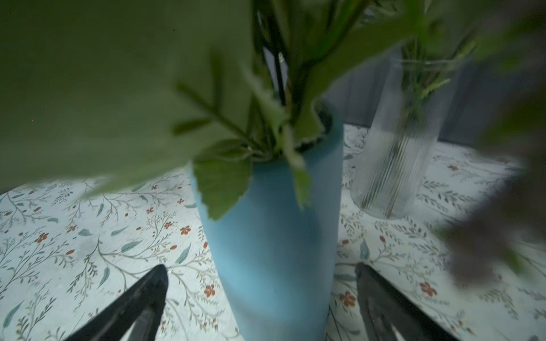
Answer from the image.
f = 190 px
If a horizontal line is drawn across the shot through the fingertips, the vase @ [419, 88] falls above it.
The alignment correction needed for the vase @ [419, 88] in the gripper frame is 16.0 cm to the right and 6.8 cm up.
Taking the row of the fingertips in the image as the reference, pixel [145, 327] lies below it.
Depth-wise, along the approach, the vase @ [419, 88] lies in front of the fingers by 15.1 cm.
